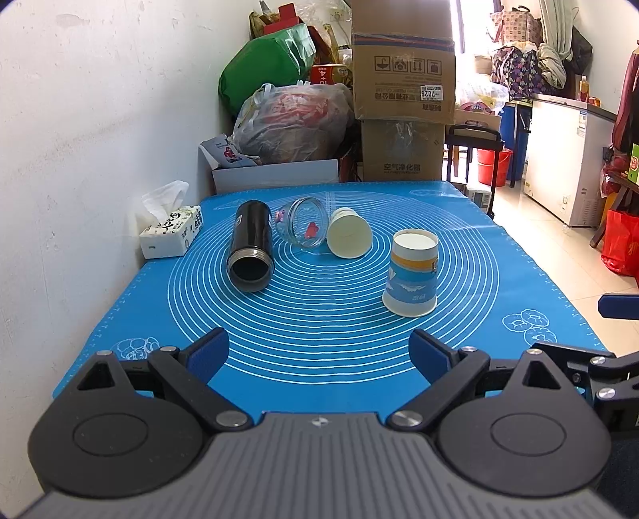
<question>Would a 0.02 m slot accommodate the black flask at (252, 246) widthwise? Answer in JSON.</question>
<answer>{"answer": false}</answer>
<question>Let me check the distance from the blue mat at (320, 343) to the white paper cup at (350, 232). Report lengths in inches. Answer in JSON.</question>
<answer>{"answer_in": 7.5}</answer>
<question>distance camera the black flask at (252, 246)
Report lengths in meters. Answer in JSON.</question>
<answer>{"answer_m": 0.388}</answer>
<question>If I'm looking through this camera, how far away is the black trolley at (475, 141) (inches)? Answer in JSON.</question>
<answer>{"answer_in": 30.8}</answer>
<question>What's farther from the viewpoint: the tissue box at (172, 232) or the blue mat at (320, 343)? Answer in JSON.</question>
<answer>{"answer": "tissue box"}</answer>
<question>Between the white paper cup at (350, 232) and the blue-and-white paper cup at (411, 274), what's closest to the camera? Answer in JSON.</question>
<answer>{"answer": "blue-and-white paper cup"}</answer>
